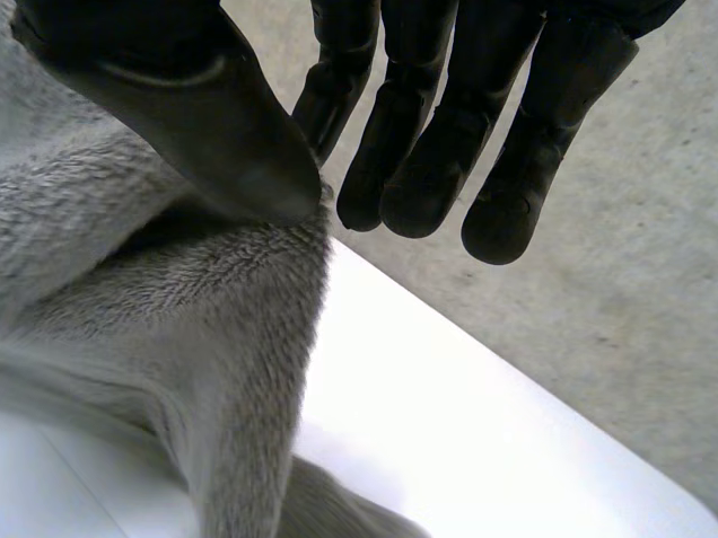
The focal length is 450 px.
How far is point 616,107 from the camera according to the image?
56.2cm

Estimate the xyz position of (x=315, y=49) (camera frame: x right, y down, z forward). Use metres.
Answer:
(-0.073, -0.369, 0.737)

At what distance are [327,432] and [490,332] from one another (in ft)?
1.17

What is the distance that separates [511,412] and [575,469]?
90 mm

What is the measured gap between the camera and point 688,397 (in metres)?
0.58

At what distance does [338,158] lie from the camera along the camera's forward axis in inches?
29.65

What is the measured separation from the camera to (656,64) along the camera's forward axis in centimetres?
53.7

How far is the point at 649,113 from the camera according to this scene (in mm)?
547

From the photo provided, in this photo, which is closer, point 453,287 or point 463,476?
point 463,476

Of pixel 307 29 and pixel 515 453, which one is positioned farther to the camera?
pixel 307 29

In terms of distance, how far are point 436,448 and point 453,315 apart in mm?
288

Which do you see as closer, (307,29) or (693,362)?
(693,362)

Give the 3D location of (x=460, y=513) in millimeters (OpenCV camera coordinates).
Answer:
(88, 213, 386)

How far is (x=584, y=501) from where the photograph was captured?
460 millimetres

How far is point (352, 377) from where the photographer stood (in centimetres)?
49.3

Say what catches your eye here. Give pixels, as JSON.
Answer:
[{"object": "towel", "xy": [168, 302]}]

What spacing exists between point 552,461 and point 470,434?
103mm

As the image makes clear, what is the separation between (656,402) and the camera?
0.60 meters
